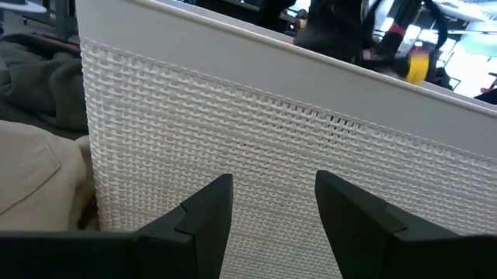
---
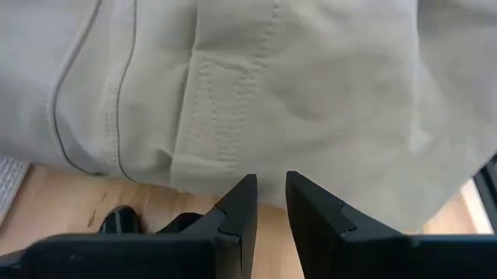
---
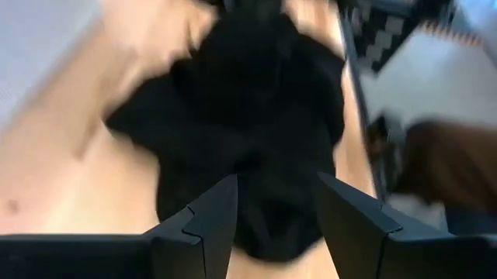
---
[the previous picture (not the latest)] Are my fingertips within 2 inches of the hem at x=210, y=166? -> Yes.
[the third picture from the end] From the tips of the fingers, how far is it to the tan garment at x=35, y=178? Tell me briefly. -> Looks like 5.2 inches.
